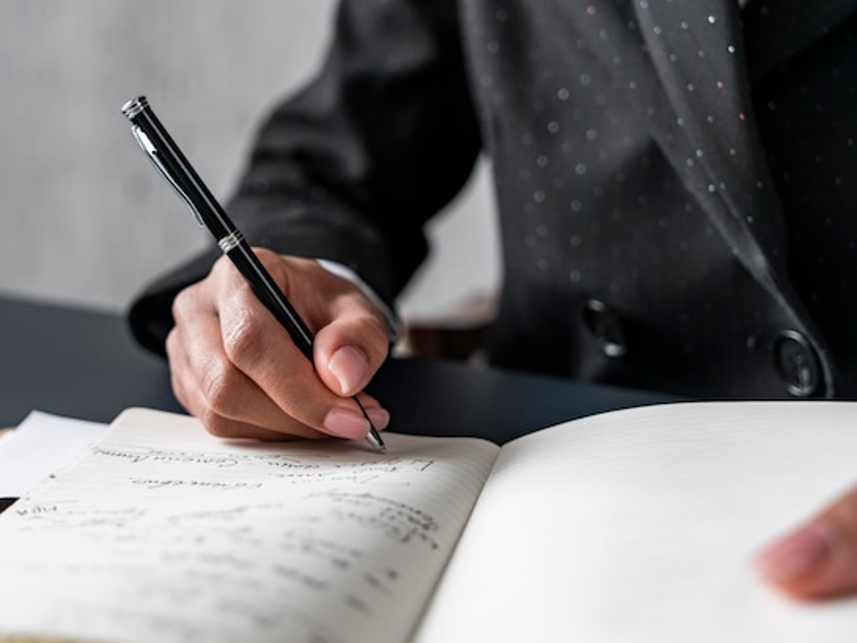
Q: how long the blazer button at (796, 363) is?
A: 2.5cm.
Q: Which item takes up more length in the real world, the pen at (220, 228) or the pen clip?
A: The pen.
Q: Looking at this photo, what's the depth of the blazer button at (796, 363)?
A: 66.5cm.
